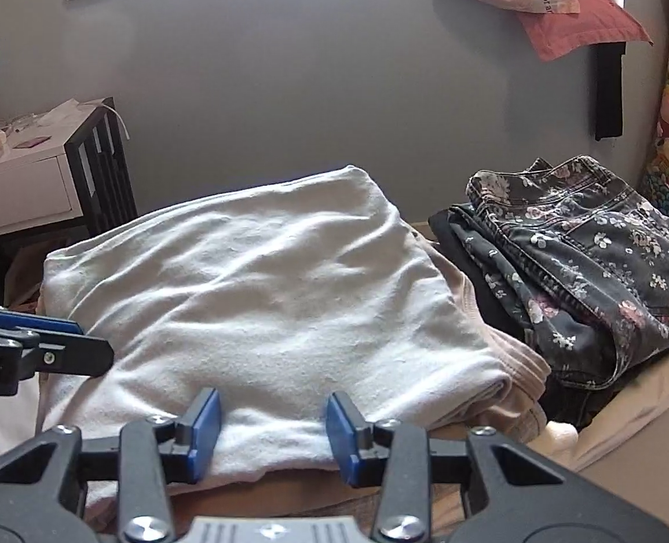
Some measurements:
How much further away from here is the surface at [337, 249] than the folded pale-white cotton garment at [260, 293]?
Around 0.027 m, I think.

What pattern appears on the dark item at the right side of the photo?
A floral pattern

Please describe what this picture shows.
A gripper with blue-padded fingers is positioned in front of stacks of folded fabric items in a room with a plain grey wall.

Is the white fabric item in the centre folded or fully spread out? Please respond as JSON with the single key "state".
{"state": "folded"}

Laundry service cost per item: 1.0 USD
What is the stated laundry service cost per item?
1.0 USD

